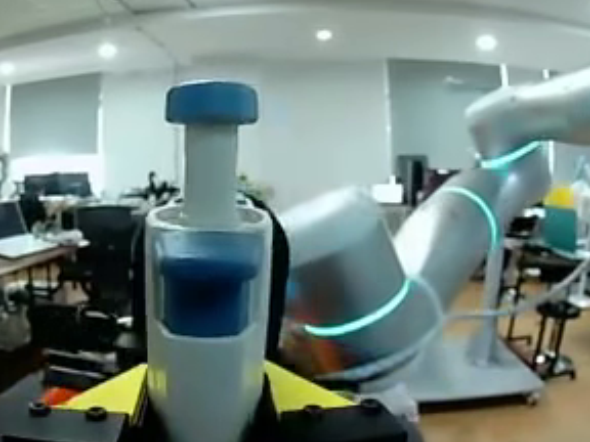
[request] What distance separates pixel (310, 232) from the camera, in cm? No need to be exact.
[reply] 33 cm
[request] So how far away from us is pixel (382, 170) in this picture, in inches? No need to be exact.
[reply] 207 in
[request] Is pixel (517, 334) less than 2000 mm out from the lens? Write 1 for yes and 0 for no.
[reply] 0
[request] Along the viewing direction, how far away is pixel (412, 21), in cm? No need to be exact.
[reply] 367 cm
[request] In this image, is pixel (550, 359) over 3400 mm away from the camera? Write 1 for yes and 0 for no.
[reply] 0
